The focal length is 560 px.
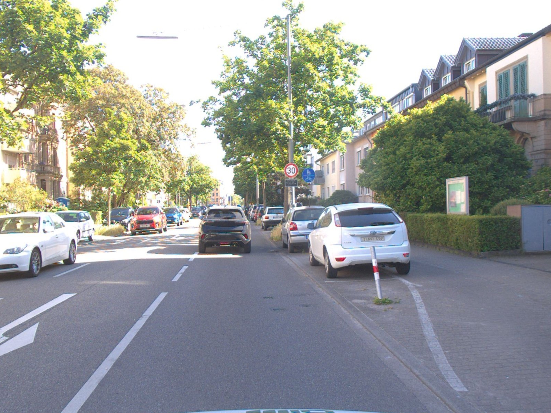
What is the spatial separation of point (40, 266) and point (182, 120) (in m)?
48.0

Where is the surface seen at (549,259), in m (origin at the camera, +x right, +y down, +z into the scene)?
(6.19, 1.15, 12.74)

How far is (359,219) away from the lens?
1134 centimetres

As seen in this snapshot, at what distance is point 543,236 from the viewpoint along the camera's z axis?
1425 centimetres

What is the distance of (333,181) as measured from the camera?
75.0 m

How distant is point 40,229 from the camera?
48.1ft

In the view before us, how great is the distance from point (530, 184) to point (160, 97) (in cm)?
4467

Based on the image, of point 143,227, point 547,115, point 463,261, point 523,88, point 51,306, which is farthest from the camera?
point 143,227

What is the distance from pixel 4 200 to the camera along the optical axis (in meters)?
39.9

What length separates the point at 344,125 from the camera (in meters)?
26.8

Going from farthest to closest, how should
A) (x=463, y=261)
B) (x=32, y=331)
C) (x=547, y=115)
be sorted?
(x=547, y=115)
(x=463, y=261)
(x=32, y=331)

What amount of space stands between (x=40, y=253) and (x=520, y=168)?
53.9 feet

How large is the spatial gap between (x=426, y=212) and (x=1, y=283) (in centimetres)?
1315

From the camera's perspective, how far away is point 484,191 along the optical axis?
19932 millimetres

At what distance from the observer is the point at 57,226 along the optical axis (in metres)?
14.2

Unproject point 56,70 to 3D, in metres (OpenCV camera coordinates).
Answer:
(-7.28, -4.31, 18.28)

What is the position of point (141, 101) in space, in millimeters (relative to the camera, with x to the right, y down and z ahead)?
(-12741, -9578, 52642)

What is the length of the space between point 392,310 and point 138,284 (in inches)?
215

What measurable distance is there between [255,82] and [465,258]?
1500 cm

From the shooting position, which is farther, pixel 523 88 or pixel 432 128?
pixel 523 88

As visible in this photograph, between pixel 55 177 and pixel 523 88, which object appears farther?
pixel 55 177

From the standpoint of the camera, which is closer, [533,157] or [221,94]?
[533,157]

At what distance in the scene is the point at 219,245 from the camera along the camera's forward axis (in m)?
18.5
